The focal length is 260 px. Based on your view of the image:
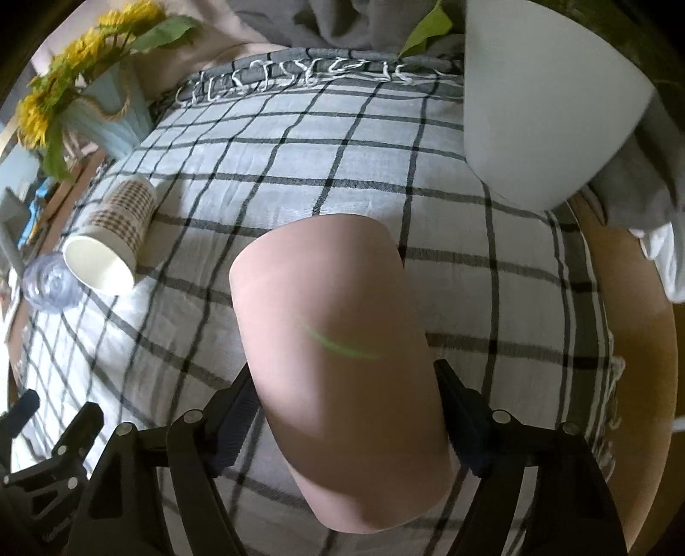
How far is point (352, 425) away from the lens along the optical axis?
7.0 cm

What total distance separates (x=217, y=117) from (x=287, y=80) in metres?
0.11

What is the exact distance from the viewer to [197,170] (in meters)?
0.21

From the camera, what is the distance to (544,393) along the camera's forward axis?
115 mm

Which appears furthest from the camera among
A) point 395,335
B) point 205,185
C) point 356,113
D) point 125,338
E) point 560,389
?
point 356,113

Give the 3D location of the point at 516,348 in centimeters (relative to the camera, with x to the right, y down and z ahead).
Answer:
(9.9, 3.2, 12.8)

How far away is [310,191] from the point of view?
18.3 centimetres

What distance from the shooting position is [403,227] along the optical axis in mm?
164

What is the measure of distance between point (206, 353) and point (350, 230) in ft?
0.39

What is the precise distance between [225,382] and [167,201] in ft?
0.61

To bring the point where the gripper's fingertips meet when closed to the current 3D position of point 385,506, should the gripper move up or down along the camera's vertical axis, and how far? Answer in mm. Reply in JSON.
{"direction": "down", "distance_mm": 34}

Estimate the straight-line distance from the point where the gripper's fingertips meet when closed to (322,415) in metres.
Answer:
0.06

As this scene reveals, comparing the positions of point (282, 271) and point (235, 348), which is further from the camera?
point (235, 348)

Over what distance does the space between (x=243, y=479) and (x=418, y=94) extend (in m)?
0.38

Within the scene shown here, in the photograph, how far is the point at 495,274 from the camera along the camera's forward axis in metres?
0.15

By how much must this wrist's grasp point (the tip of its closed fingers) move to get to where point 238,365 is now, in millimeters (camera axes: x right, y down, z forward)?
(-63, 5, 11)

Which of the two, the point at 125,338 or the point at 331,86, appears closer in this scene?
the point at 125,338

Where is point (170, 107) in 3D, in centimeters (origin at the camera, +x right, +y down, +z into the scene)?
(-30.9, -32.9, 29.7)

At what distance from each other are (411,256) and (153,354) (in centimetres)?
18.7

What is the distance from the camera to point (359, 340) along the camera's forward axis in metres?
0.07

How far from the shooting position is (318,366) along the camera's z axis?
7.3cm

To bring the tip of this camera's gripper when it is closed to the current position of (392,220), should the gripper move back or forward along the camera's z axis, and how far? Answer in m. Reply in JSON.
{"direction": "forward", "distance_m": 0.038}

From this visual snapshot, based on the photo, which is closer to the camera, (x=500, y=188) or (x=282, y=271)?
(x=282, y=271)

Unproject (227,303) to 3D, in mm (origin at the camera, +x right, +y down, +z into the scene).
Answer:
(-75, 6, 155)

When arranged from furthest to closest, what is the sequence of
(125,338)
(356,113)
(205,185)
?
(356,113)
(205,185)
(125,338)

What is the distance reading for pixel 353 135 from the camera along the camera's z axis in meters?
0.21
